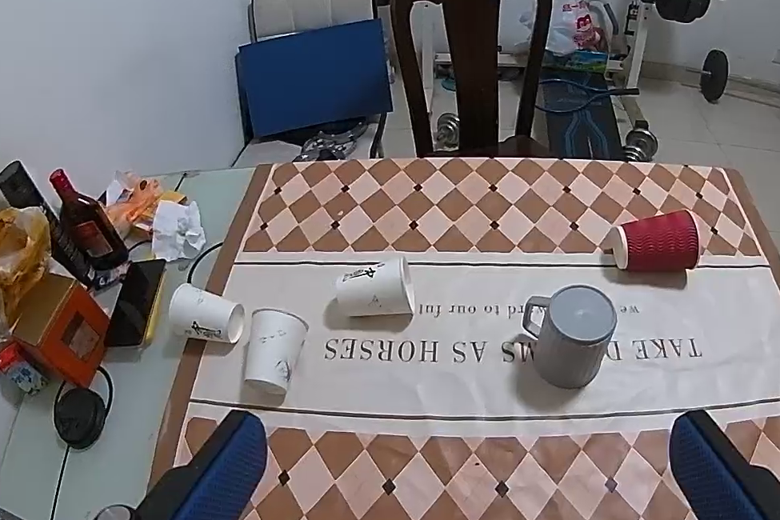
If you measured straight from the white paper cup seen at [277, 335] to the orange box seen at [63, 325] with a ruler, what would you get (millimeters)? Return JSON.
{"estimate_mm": 303}
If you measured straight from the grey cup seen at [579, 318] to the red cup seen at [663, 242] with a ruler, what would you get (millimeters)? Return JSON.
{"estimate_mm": 198}
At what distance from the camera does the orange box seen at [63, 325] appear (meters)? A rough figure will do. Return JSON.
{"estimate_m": 0.47}
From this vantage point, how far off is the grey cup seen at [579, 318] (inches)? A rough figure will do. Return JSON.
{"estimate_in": 19}
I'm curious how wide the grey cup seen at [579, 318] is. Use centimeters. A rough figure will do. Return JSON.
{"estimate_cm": 9}
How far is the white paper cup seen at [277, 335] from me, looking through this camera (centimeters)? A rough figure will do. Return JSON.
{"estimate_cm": 51}
